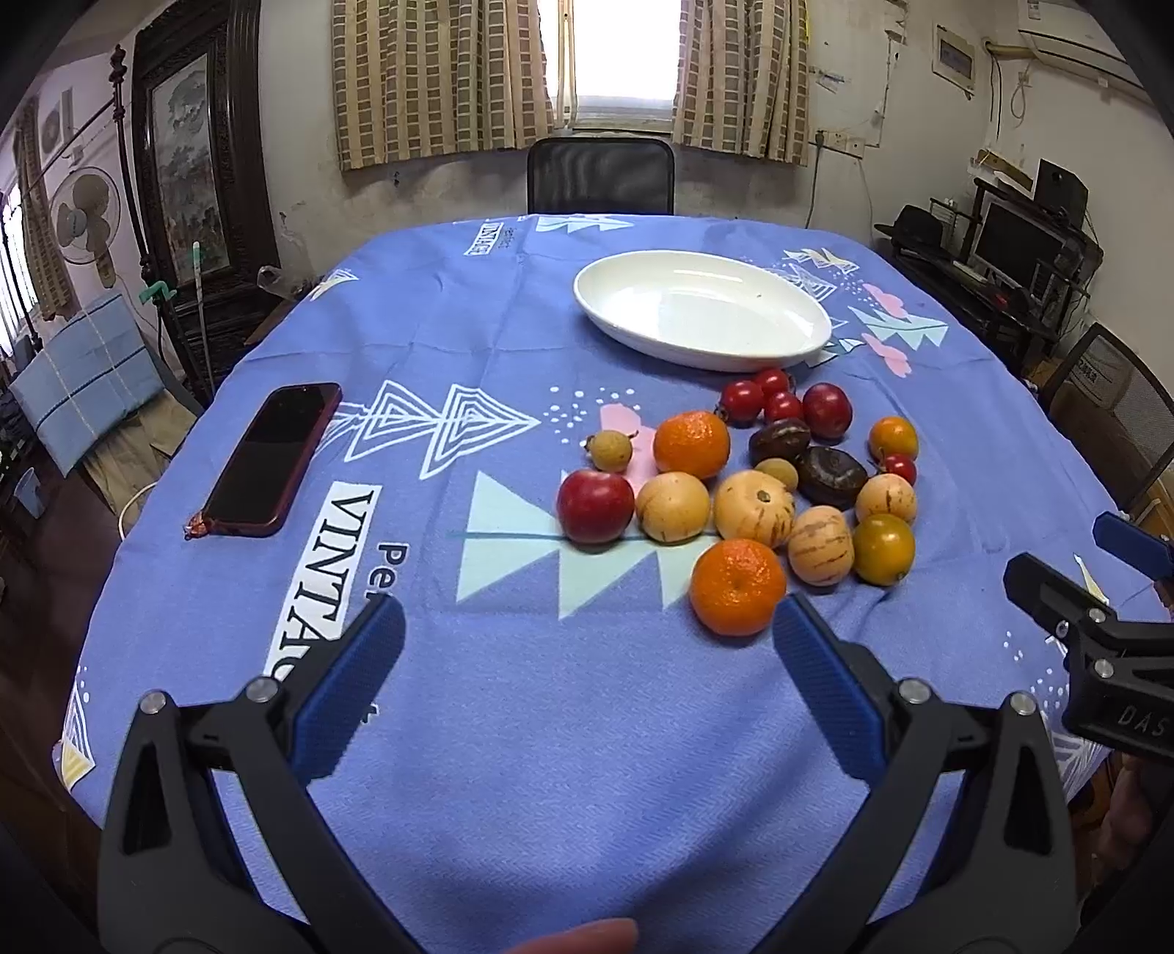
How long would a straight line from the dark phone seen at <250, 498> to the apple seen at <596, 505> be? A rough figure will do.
23 cm

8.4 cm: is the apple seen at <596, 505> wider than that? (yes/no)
no

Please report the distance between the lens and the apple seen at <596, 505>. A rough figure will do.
22 cm

